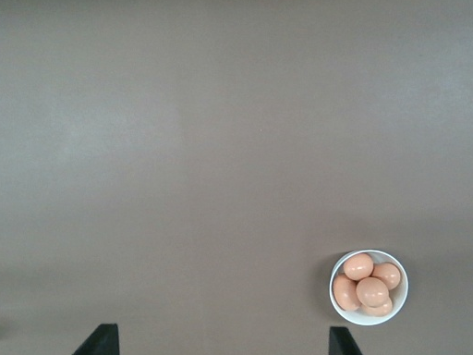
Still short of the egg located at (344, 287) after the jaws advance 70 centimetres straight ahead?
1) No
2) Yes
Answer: 1) No
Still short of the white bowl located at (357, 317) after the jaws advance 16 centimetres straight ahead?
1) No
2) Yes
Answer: 2) Yes
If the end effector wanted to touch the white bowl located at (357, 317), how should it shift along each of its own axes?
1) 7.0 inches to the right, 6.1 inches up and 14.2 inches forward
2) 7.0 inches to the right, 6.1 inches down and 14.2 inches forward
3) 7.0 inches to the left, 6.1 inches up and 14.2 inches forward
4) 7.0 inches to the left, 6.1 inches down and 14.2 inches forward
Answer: 2) 7.0 inches to the right, 6.1 inches down and 14.2 inches forward
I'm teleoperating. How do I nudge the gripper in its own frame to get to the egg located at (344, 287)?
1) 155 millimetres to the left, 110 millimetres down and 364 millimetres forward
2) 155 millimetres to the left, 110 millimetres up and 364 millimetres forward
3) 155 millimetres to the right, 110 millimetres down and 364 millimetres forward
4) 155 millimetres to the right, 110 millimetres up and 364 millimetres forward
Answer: 3) 155 millimetres to the right, 110 millimetres down and 364 millimetres forward
